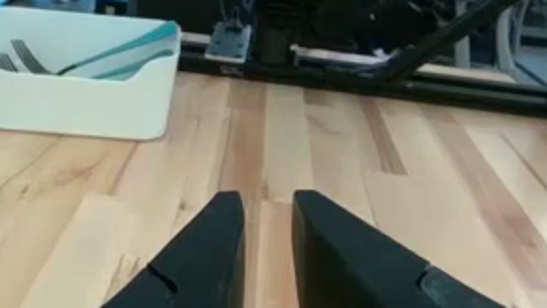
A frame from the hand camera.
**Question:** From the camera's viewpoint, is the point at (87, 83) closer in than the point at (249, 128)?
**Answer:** Yes

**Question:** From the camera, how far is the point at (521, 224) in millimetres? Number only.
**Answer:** 510

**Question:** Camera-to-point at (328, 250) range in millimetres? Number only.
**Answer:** 85

